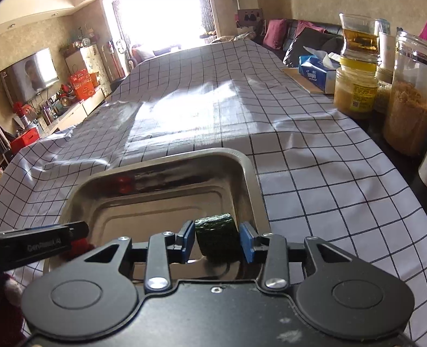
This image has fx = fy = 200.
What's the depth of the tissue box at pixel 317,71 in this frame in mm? 378
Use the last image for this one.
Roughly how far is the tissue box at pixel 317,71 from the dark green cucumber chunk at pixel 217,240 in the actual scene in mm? 437
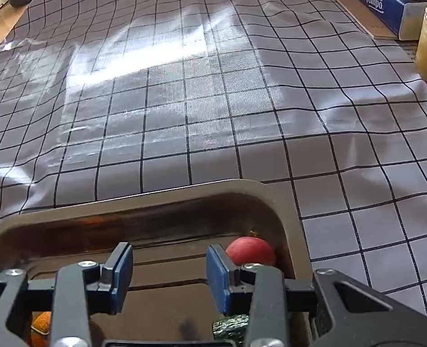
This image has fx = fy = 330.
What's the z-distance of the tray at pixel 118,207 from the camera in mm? 234
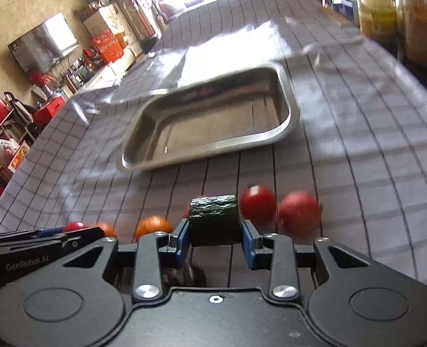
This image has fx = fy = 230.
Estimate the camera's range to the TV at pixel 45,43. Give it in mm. 2390
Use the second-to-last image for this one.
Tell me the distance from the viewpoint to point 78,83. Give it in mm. 380
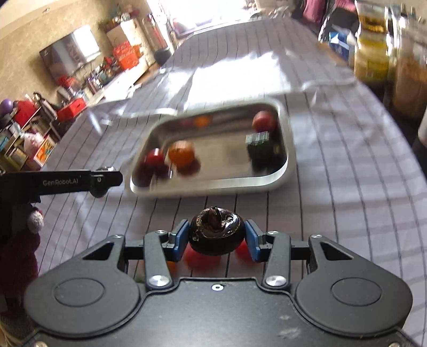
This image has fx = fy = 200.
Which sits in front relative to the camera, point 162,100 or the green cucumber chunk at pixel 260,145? green cucumber chunk at pixel 260,145
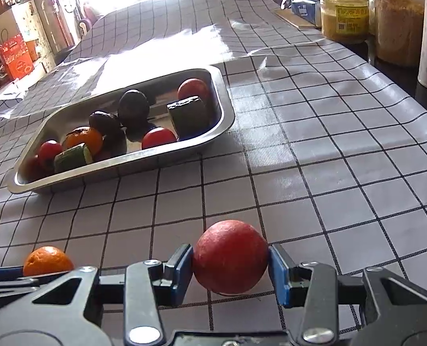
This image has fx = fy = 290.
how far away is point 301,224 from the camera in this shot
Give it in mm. 196
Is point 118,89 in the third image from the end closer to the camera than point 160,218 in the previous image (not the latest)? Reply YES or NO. NO
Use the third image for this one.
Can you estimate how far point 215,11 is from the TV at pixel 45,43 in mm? 3292
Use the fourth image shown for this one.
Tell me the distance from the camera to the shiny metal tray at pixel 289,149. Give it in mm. 236
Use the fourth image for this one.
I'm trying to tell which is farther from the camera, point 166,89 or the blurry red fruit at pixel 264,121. point 166,89
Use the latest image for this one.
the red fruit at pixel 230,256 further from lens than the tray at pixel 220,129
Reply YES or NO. NO
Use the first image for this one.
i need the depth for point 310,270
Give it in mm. 65
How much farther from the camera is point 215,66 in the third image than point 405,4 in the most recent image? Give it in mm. 147
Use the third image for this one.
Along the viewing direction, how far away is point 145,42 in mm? 3498
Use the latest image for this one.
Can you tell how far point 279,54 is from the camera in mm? 425
